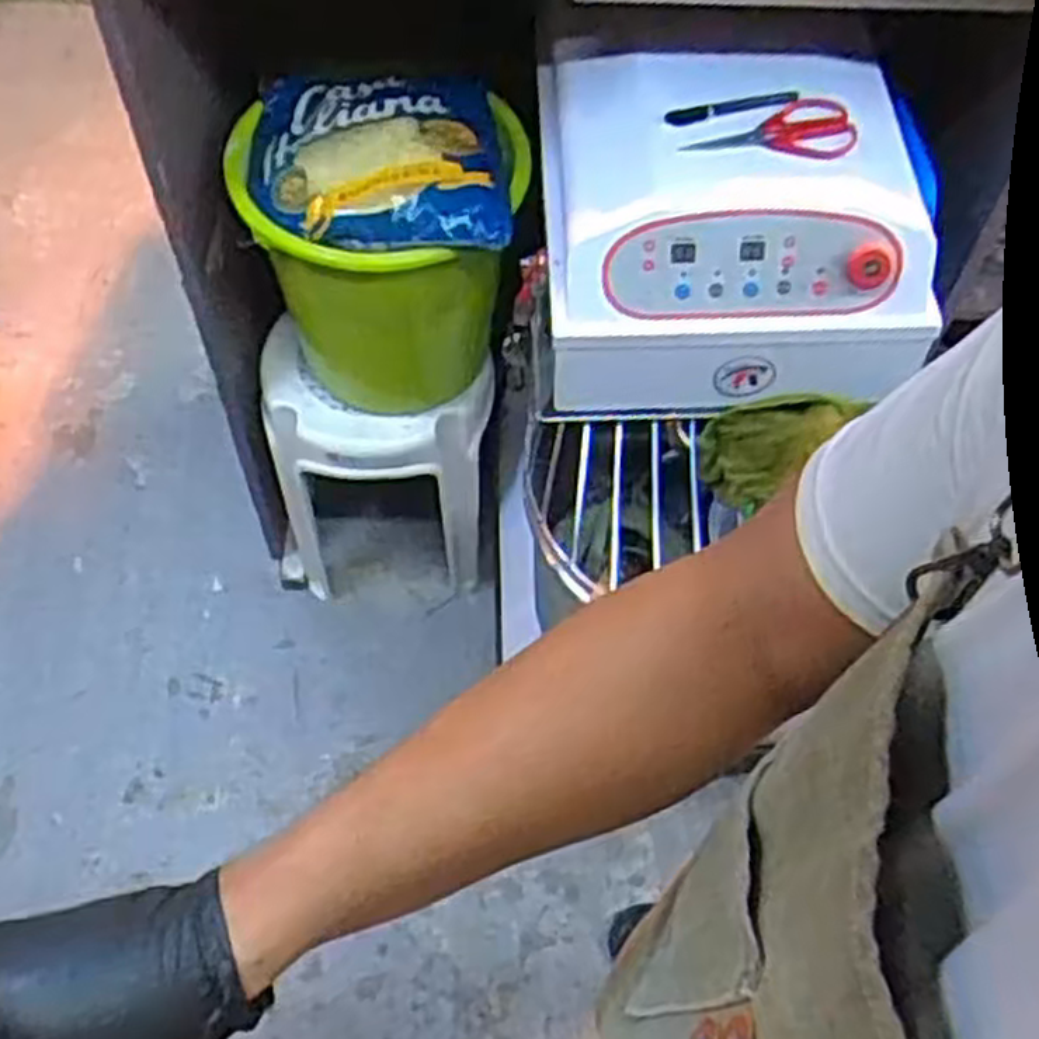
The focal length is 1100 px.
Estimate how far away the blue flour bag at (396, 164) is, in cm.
122.2
